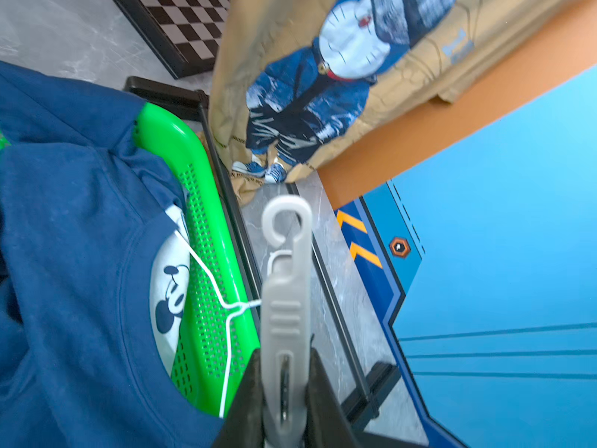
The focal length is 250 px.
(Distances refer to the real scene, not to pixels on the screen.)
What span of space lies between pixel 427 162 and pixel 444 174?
0.039 meters

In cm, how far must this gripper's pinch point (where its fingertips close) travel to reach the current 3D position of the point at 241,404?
3.0

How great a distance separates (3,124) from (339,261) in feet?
1.788

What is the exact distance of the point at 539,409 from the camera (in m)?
0.467

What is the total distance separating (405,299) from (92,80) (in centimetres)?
69.0

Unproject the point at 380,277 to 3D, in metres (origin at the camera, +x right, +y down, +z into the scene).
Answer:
(0.195, 0.118, 0.614)

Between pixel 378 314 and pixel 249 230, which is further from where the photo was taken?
pixel 378 314

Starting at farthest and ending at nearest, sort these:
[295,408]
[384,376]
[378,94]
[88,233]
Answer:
1. [384,376]
2. [378,94]
3. [88,233]
4. [295,408]

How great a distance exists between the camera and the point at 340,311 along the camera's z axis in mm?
492

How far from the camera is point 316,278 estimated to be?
514mm

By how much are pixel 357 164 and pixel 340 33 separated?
33.6 cm

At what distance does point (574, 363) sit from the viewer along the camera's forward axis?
1.402ft

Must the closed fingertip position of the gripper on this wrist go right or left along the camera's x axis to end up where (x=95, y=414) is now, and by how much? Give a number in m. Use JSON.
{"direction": "left", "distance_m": 0.137}

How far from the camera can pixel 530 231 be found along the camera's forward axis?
0.431 meters

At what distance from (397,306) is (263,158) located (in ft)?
1.434

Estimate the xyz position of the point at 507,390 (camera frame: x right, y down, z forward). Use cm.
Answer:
(38.5, 28.7, 49.2)

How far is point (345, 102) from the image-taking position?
39.7 cm

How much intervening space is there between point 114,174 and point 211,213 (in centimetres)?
10.4

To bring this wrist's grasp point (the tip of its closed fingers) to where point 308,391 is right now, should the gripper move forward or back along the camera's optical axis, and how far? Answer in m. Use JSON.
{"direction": "back", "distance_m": 0.020}

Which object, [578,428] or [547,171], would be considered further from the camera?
[578,428]

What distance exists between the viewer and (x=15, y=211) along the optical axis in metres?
0.181

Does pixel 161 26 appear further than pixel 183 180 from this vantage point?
Yes

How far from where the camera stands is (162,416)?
202 millimetres

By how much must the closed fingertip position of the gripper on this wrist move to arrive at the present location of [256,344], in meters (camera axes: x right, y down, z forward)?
(-0.042, 0.074, 0.179)

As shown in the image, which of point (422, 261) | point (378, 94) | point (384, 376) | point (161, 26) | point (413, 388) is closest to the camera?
point (378, 94)

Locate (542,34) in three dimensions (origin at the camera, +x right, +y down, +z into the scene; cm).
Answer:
(35.5, -25.9, 38.0)

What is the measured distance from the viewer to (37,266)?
17.6 centimetres
